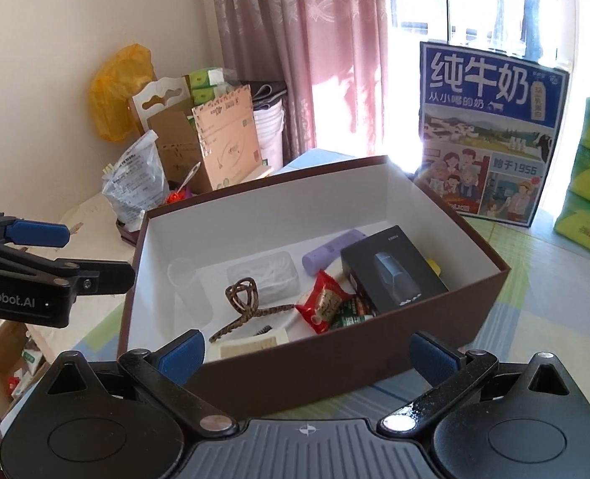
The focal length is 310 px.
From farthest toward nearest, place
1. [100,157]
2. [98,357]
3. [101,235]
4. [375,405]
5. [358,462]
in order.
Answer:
[100,157] > [101,235] > [98,357] > [375,405] > [358,462]

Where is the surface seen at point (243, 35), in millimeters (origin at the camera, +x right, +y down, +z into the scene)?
(-296, -1161, 1489)

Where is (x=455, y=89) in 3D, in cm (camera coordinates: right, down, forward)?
(21.3, -20.6, 34.8)

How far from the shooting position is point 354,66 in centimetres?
127.5

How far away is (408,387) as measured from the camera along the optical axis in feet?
0.888

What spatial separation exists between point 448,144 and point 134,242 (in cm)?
98.2

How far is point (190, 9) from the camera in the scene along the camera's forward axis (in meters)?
1.418

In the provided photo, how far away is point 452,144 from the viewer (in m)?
0.401

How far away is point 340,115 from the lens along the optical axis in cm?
151.1

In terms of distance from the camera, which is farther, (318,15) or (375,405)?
(318,15)

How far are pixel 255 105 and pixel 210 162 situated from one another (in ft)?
1.286

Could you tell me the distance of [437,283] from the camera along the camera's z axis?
11.77 inches

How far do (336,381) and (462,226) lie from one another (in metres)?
0.194

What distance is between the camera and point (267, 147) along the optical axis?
58.33 inches

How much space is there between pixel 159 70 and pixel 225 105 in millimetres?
691

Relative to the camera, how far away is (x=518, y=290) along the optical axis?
0.333 m

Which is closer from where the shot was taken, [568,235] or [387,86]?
[568,235]

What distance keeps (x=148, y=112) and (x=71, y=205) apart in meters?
0.642

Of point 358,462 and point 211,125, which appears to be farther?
point 211,125

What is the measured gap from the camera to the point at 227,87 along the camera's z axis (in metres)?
1.256

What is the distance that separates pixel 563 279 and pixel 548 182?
0.564 ft

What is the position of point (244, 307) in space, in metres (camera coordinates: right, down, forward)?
(-0.054, 0.072, 0.329)

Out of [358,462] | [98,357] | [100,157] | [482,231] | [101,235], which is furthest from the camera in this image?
[100,157]
